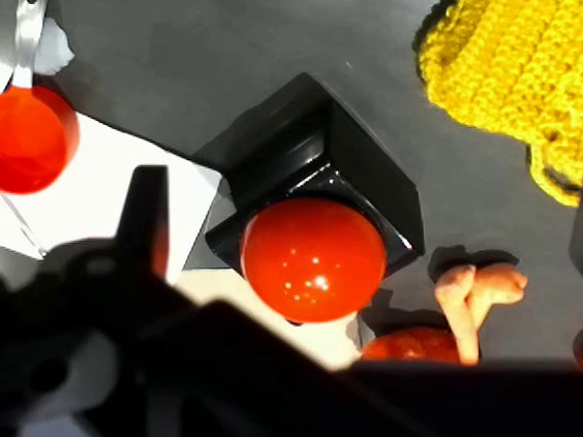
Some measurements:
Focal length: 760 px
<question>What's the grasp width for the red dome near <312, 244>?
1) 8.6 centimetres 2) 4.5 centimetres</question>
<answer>1)</answer>
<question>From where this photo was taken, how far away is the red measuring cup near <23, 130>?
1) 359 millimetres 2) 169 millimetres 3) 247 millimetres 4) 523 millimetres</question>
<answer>4)</answer>
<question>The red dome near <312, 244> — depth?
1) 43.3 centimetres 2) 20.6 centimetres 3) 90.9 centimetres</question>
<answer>1)</answer>
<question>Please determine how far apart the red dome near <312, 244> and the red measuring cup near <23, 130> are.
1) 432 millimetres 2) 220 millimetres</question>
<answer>2)</answer>
